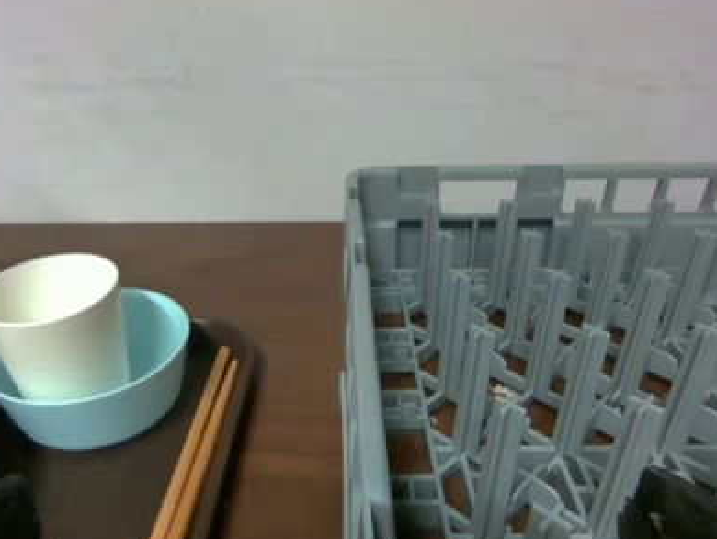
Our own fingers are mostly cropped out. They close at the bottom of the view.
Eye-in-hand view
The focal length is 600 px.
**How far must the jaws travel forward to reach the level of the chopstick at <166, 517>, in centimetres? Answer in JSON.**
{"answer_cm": 15.0}

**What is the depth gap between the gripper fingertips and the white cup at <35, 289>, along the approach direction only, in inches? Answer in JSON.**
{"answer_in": 9.5}

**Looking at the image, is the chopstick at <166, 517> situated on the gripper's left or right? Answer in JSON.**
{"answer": "left"}

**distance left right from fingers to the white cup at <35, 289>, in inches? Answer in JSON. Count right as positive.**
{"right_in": -6.5}

